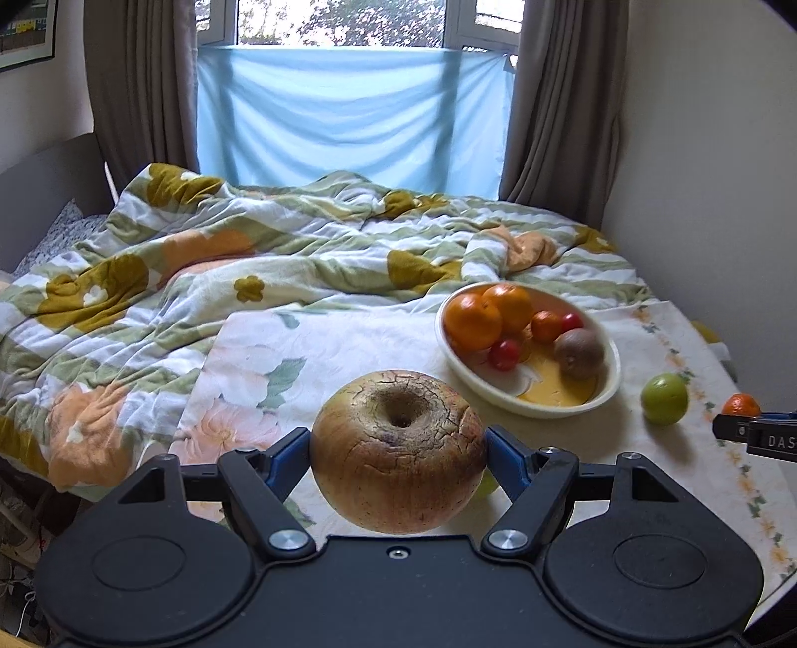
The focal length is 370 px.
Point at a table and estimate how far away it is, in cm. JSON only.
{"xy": [664, 457], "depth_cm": 27.7}
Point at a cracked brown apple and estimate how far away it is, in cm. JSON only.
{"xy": [399, 451], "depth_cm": 11.2}
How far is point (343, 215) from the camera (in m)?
1.012
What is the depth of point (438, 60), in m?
1.116
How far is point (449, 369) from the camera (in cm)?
35.2
